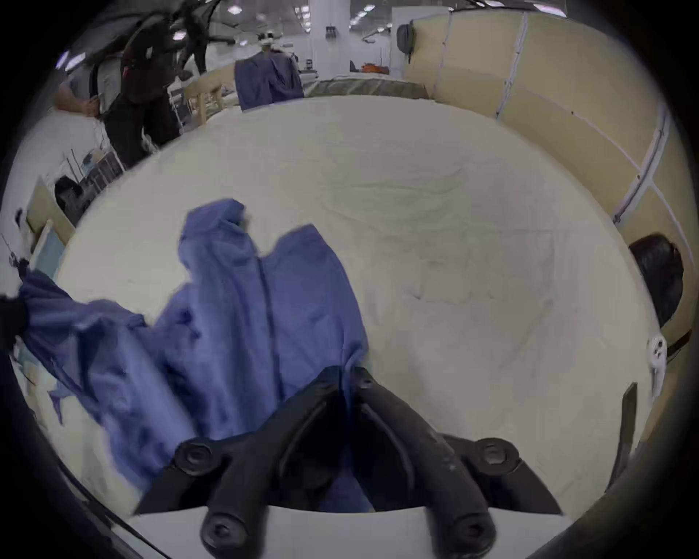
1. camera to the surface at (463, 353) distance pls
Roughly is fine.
0.12 meters
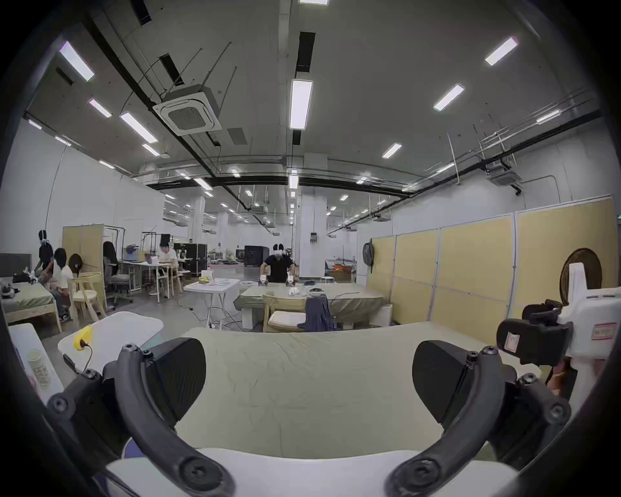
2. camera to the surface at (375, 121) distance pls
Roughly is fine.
4.72 meters
